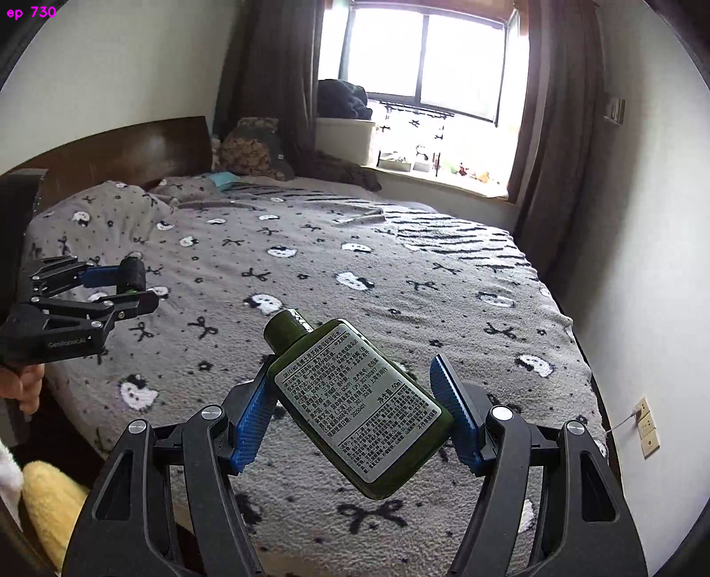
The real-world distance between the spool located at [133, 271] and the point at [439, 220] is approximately 1.272 m.
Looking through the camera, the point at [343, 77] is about 1.878 m away.
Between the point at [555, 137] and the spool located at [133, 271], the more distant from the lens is the point at [555, 137].
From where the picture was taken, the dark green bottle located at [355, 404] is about 0.086 m away.
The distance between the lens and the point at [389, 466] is 0.072 m.
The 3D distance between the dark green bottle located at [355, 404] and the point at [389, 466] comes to 0.024 m.
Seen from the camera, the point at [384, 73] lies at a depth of 1.808 m.
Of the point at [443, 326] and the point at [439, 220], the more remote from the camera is the point at [439, 220].
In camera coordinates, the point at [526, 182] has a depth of 1.351 m.
